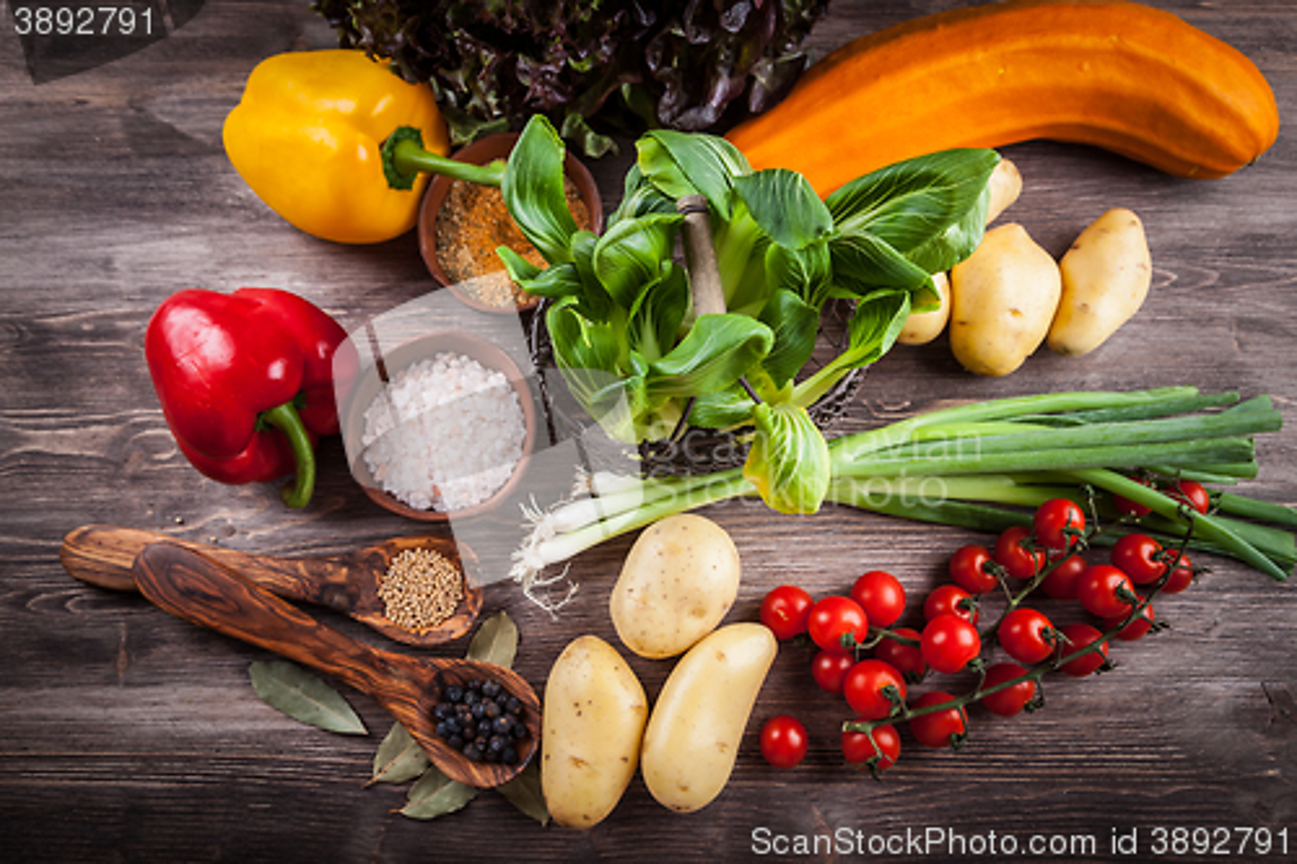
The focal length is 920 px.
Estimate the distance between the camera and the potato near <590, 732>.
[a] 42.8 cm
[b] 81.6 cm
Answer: [a]
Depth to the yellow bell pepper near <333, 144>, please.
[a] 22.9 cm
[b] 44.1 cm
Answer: [b]
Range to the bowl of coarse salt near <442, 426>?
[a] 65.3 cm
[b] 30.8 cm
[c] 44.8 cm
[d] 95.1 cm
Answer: [c]
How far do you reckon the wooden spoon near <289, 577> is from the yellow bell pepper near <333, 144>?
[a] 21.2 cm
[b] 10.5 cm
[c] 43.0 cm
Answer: [a]
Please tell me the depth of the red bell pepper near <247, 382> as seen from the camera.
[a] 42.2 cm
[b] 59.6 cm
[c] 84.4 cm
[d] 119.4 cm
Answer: [a]
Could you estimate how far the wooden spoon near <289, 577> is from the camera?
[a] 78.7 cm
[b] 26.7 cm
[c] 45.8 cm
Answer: [c]
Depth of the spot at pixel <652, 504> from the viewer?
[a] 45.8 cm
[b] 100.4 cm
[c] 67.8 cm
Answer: [a]
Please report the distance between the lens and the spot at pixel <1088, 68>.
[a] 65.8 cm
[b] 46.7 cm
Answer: [b]
